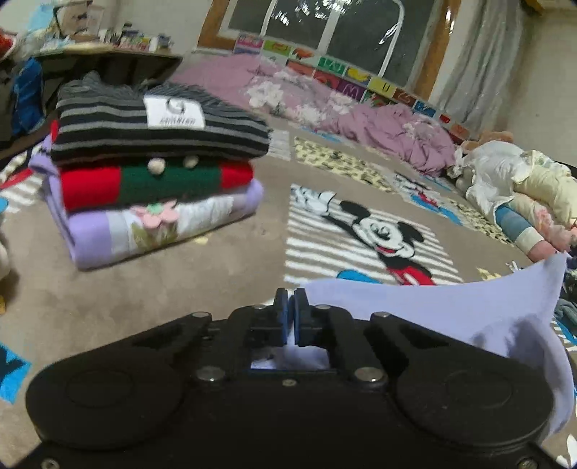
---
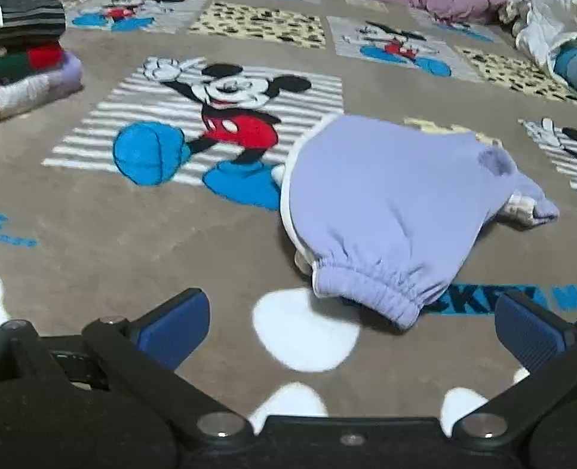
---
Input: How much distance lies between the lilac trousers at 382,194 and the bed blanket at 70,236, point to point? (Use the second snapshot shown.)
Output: Roughly 9 inches.
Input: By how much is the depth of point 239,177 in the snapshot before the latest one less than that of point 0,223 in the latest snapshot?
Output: 2 inches.
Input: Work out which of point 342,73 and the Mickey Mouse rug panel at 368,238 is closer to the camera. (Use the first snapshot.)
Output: The Mickey Mouse rug panel at 368,238.
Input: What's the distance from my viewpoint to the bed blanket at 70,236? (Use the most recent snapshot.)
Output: Roughly 12 inches.
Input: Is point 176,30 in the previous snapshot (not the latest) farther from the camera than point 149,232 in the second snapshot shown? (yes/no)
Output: Yes.
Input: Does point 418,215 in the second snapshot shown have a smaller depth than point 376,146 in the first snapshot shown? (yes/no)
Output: Yes.
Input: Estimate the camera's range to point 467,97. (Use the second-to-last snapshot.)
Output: Roughly 54 inches.
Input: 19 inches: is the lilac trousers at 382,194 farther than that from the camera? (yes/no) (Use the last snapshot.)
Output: No.
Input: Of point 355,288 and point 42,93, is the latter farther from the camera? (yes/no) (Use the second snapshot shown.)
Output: Yes.
